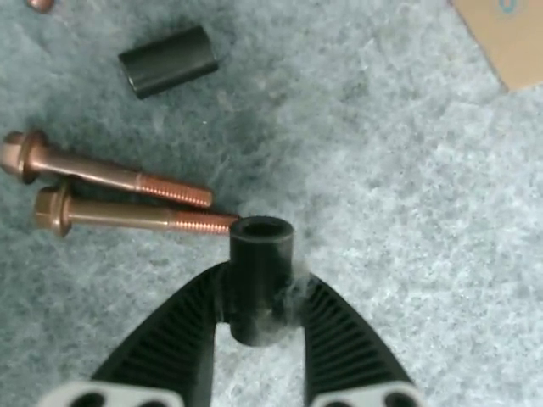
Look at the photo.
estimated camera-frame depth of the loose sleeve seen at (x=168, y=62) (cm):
14.1
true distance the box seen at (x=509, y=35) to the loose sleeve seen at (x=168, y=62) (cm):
14.4
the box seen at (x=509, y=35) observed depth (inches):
6.5
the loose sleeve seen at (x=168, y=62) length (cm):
3.3
